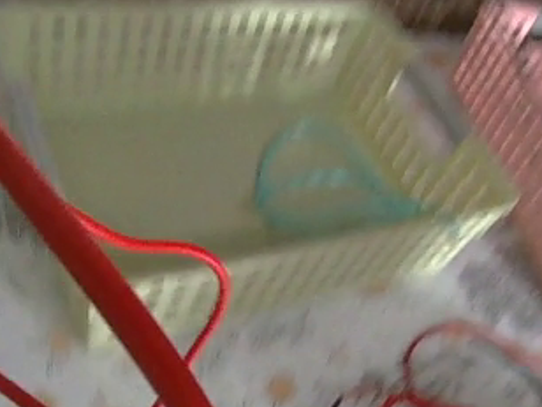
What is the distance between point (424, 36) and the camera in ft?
2.34

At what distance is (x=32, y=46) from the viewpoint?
442mm

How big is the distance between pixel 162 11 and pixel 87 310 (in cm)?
22.1

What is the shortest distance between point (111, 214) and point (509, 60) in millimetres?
349

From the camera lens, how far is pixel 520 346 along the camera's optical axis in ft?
1.58

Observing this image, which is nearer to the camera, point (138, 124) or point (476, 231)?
point (476, 231)

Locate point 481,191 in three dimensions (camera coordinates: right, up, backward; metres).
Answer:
(0.143, 0.008, -0.469)

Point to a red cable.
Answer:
(106, 293)

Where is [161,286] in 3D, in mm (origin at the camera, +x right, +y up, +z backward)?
(-55, -41, -340)

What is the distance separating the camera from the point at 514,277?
52.5cm

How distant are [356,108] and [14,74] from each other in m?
0.28

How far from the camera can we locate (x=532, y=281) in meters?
0.53

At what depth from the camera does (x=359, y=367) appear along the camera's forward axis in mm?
430

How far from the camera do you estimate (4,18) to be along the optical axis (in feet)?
1.37

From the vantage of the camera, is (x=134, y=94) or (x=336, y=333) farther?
(x=134, y=94)

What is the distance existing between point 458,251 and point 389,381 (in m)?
0.11

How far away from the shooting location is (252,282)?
15.08 inches
